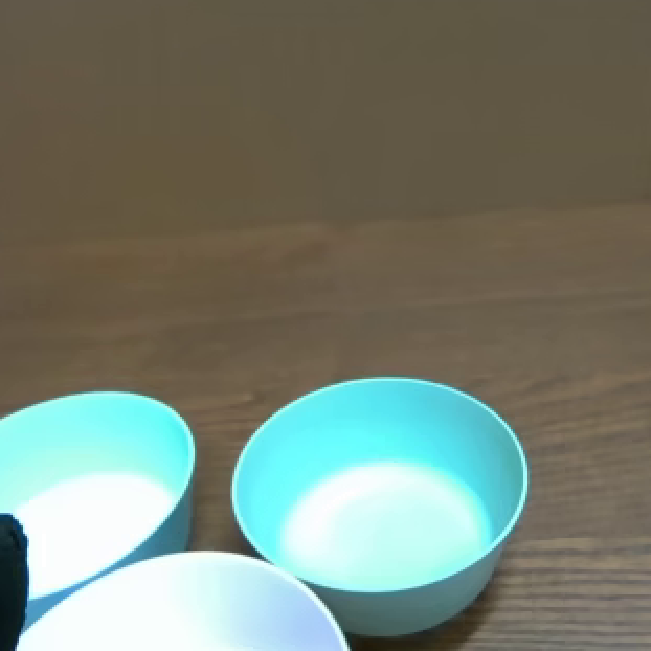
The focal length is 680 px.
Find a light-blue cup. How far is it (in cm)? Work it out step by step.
Pixel: (379, 474)
Edge pixels: (290, 404), (487, 582)
Span in pixels = √((487 - 290)² + (582 - 404)²) = 266 px
Real span ≈ 11.7 cm
Distance from the camera = focal length · real span / span in pixels = 680 · 11.7 / 266 = 29.9 cm
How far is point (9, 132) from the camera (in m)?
0.577
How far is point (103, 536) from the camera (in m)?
0.315
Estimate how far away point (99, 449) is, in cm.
34.1
